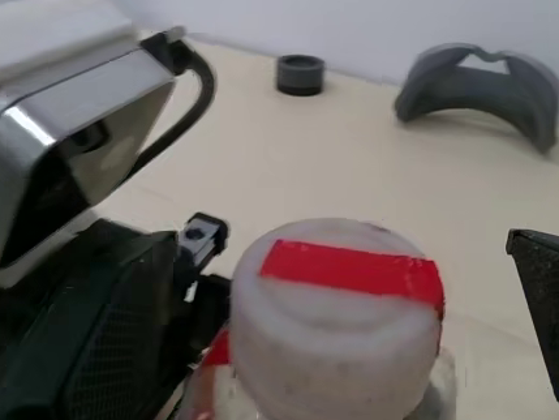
Prompt: How far from the camera would you say the spot at column 506, row 63 is? Round it.
Response: ~19 inches

Prompt: So how far away from us is the spot at column 11, row 22 in this picture? Round it.
Response: ~4 inches

Prompt: Which of these is closer to the viewer: the spot at column 102, row 372 or the spot at column 5, row 18?
Response: The spot at column 102, row 372

Prompt: Estimate how far from the lens the spot at column 54, row 393 is. Round it.
Response: ~2 inches

Prompt: I want to know how far the spot at column 439, row 65 is from the camera. Round it.
Response: ~20 inches

Prompt: Looking at this photo, what's the depth of the spot at column 39, row 165? Round it.
Response: ~4 inches

